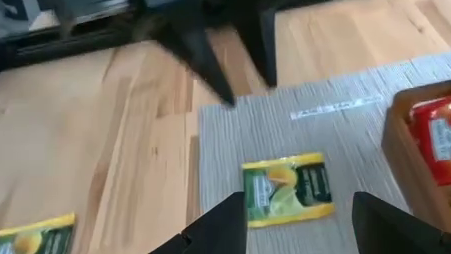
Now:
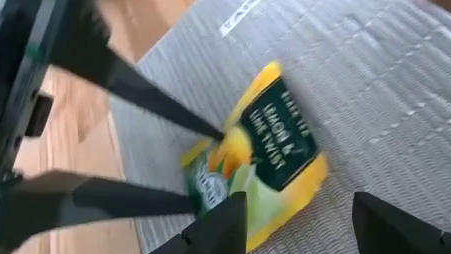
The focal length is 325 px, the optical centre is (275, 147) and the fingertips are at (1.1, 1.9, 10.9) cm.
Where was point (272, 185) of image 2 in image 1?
[302, 203]
